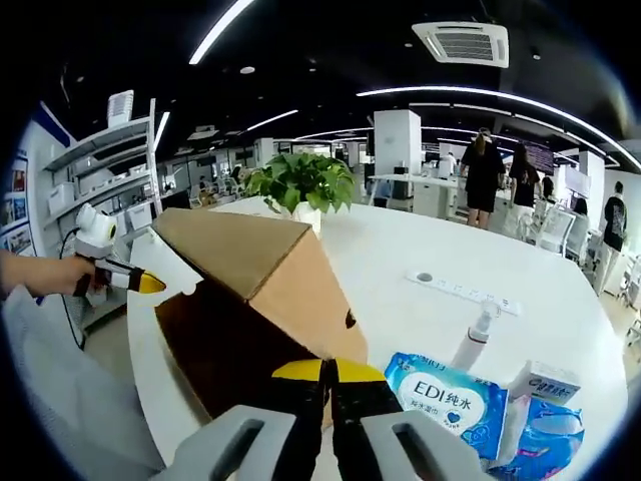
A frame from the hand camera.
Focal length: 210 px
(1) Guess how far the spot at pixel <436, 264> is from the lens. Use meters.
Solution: about 0.526 m
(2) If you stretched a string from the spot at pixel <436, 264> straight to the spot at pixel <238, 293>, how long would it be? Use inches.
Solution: about 22.0 in
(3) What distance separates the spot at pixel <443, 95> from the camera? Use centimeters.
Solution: about 317.5 cm
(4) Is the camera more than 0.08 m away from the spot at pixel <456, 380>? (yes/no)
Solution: yes
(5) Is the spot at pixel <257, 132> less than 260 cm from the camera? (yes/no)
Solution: no
